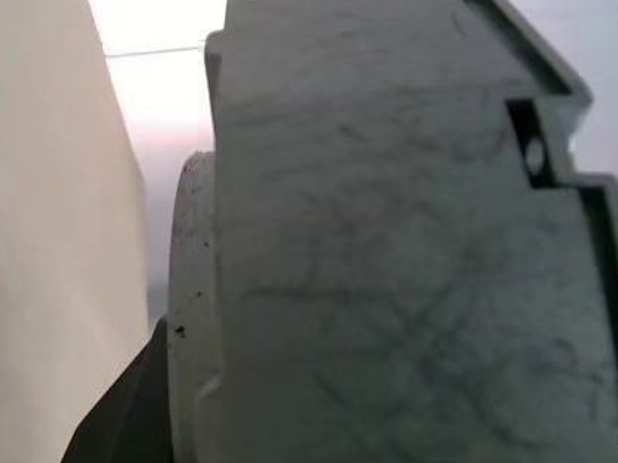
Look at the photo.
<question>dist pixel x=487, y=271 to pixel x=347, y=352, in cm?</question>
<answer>About 1.7 centimetres</answer>
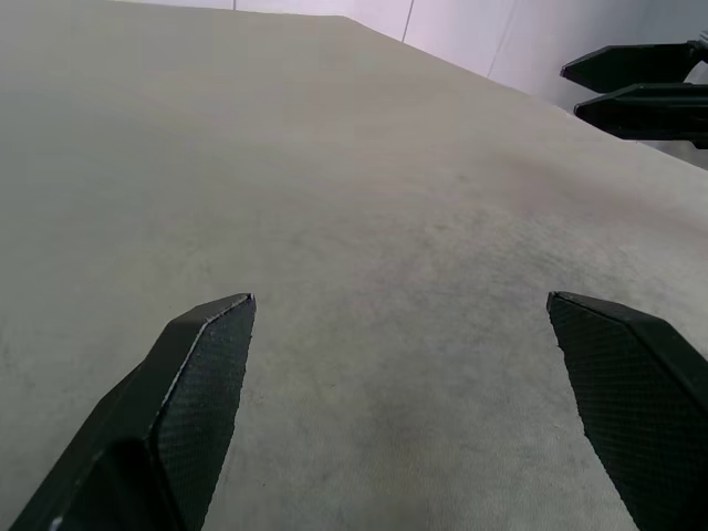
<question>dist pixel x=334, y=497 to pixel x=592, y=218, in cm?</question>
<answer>About 28.4 centimetres</answer>
